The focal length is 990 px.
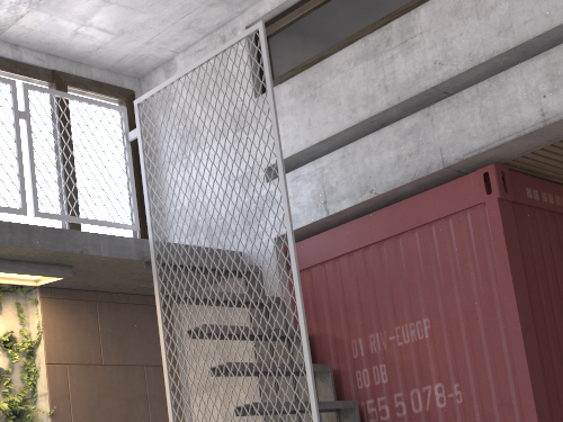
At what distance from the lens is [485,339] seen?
20.3 ft

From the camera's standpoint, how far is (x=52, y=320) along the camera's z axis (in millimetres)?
7268

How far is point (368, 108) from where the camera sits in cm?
697

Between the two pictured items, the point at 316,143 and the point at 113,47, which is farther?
the point at 113,47

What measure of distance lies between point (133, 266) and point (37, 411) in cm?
125

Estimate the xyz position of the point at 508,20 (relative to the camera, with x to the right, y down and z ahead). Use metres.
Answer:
(1.40, -1.16, 6.23)

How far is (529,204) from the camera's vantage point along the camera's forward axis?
21.3 feet

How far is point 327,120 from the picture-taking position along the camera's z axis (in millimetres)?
7237

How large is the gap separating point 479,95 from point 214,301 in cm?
233

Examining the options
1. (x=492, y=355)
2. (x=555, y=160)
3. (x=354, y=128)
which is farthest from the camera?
(x=354, y=128)

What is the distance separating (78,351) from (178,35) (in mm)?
2722

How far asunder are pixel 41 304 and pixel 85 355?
0.50 m

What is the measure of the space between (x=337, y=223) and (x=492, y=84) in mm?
1648

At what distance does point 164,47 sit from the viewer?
844 cm

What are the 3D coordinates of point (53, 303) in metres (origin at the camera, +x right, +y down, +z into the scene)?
(-1.68, 0.69, 7.32)

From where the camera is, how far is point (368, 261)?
695 centimetres

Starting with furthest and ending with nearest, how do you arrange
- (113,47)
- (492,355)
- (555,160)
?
1. (113,47)
2. (555,160)
3. (492,355)

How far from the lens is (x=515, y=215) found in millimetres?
6385

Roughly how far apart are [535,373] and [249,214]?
2.70 meters

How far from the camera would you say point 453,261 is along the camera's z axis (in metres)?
6.43

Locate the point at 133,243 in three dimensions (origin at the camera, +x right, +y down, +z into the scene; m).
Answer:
(-1.04, 0.24, 6.98)

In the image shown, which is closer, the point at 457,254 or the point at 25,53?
the point at 457,254

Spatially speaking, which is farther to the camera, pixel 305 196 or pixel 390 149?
pixel 305 196
